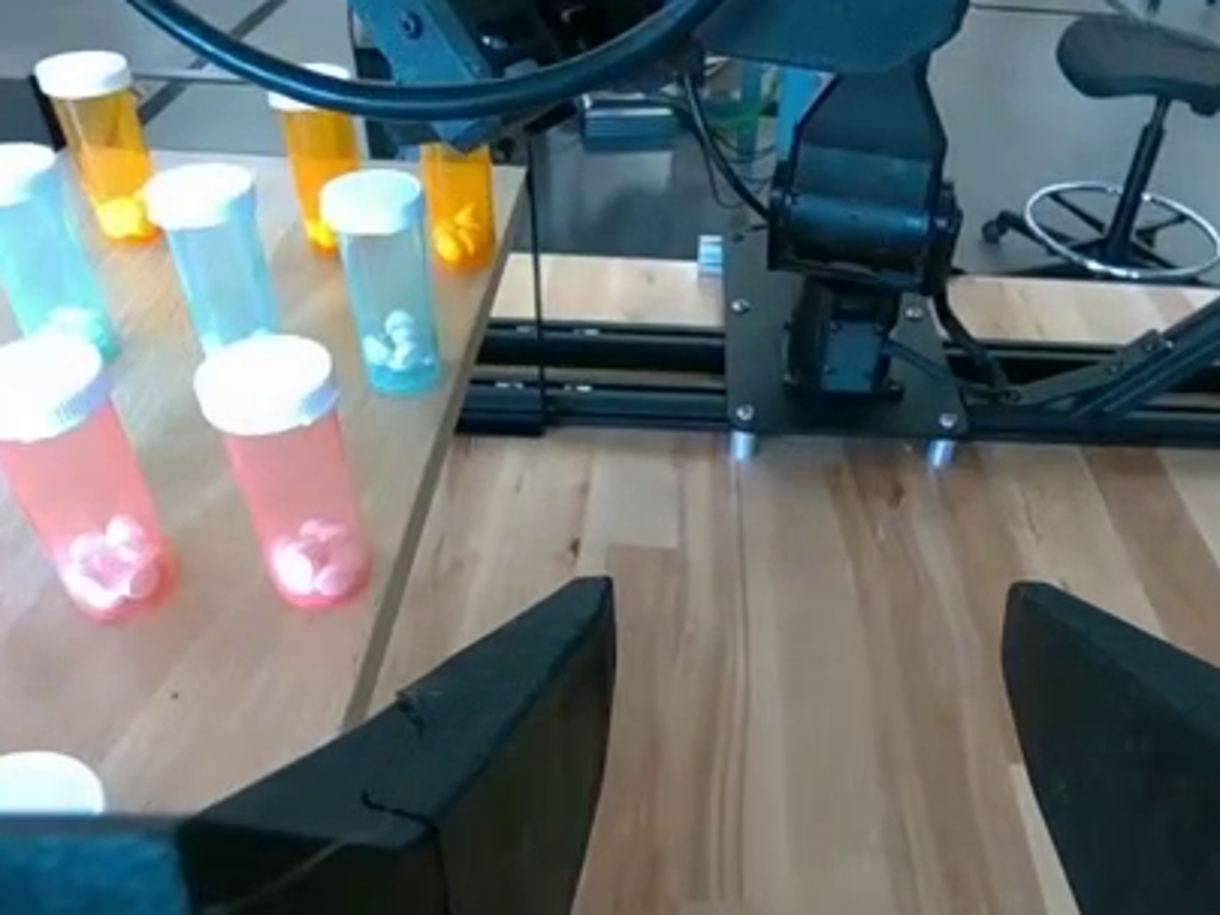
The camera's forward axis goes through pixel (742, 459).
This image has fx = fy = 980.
In centimetres, what is the displacement from the camera's optical center to the red-pink white-capped bottle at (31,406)? Use the axes x right, y down, z forward.
Answer: [-14.2, -1.0, 19.4]
